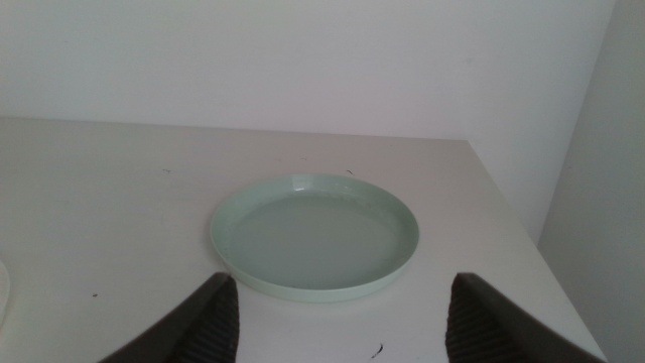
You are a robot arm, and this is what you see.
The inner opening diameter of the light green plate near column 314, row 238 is 180 millimetres.
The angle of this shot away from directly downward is 62°.
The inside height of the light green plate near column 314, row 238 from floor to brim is 17 millimetres.
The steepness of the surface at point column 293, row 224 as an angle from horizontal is 1°.
